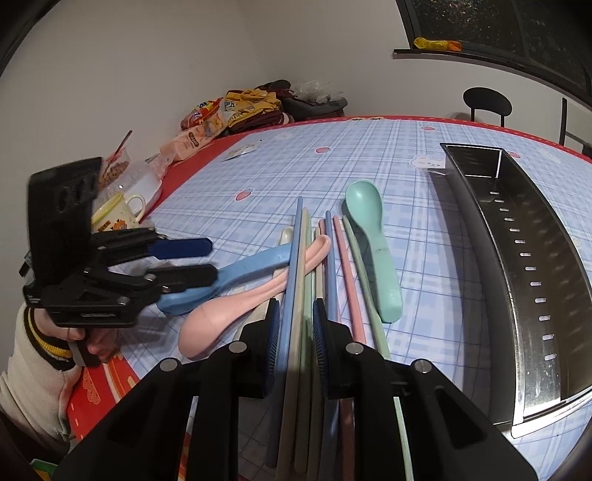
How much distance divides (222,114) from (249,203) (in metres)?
0.699

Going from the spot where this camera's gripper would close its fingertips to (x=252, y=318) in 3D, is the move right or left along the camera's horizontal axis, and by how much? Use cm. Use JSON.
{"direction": "left", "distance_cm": 3.1}

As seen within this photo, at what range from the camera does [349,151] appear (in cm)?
34.0

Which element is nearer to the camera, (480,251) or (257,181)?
(480,251)

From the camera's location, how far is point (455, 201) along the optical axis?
196 millimetres

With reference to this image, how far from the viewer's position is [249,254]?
227 millimetres

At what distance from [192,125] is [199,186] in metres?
0.448

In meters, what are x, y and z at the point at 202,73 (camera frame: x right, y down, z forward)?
(-0.415, -0.783, 0.748)

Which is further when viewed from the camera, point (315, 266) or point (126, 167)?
point (126, 167)

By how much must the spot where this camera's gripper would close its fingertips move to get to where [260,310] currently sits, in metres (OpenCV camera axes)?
(-0.026, 0.010, 0.029)

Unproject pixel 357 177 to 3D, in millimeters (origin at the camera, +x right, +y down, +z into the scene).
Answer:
(81, -87, 275)

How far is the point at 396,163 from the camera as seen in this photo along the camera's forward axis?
0.914ft

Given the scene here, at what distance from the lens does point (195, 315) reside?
14.8cm

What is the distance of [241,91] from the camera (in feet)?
2.978

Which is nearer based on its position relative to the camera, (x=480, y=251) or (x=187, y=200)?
(x=480, y=251)

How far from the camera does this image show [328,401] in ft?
0.345

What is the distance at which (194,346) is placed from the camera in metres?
0.141

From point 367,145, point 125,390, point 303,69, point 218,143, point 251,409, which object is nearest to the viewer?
point 251,409

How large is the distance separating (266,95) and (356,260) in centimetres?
101.5

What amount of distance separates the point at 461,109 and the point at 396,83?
0.372m

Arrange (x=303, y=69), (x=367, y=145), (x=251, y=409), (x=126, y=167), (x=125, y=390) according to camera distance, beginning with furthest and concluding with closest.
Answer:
(x=303, y=69) → (x=126, y=167) → (x=367, y=145) → (x=125, y=390) → (x=251, y=409)

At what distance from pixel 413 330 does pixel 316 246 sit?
97mm

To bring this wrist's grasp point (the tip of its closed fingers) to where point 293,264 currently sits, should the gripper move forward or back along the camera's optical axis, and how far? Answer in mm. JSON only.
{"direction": "forward", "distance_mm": 43}

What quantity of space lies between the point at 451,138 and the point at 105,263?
0.518 meters

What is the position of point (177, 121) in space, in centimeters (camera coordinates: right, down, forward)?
(-46.8, -50.1, 72.6)

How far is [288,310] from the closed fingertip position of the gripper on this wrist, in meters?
0.023

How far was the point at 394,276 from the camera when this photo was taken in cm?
14.2
